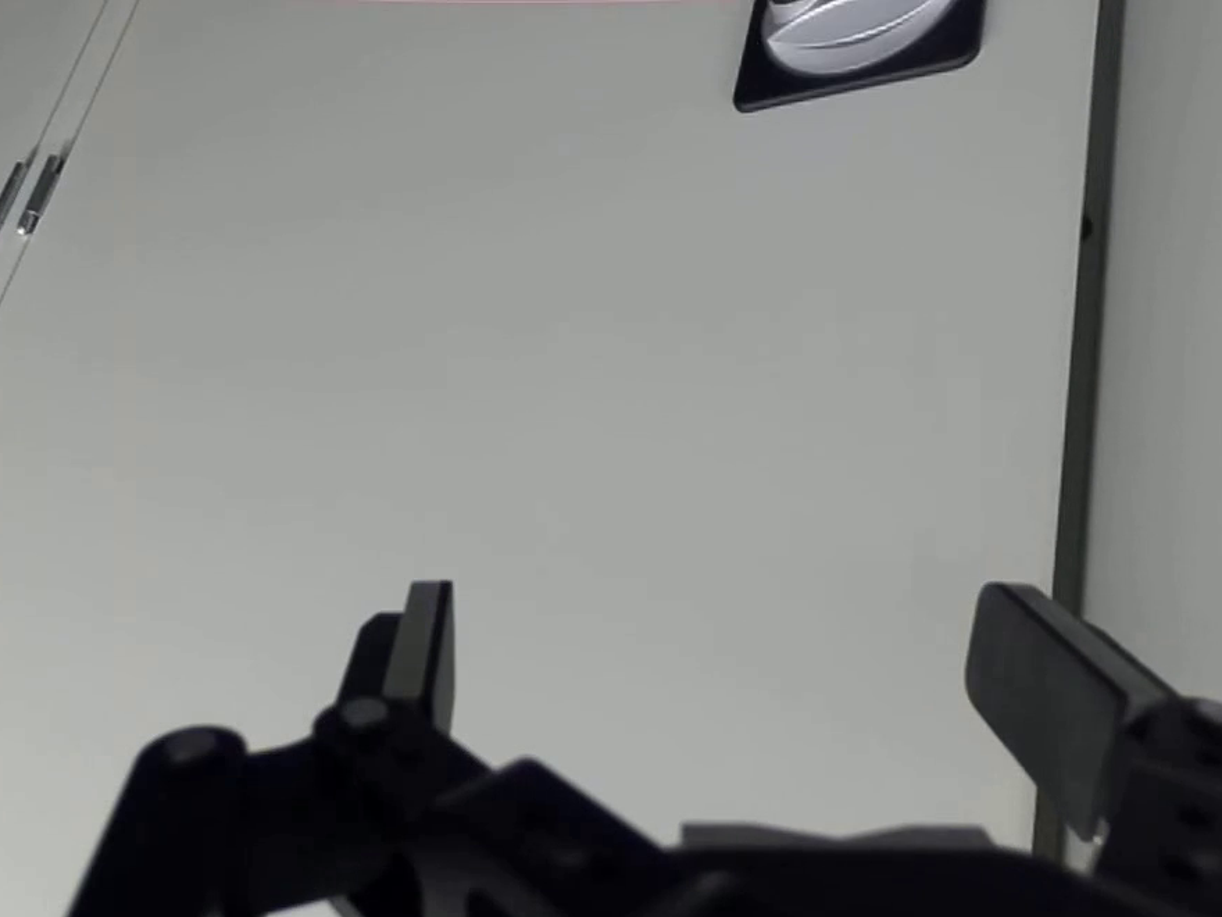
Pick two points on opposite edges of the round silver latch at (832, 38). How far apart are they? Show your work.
Actual size ≈ 5.7 cm
Endpoints: (763, 38), (921, 38)
Size in pixels = 921 - 763 = 158 px
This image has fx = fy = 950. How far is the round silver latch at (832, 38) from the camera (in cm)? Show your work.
Depth = focal length × actual size / size in pixels = 950 × 5.7 / 158 = 34.3 cm
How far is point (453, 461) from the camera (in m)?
0.396
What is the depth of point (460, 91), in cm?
48.0
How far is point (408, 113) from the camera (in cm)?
49.4
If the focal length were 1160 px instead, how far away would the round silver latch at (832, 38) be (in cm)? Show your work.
Depth = focal length × actual size / size in pixels = 1160 × 5.7 / 158 = 41.8 cm
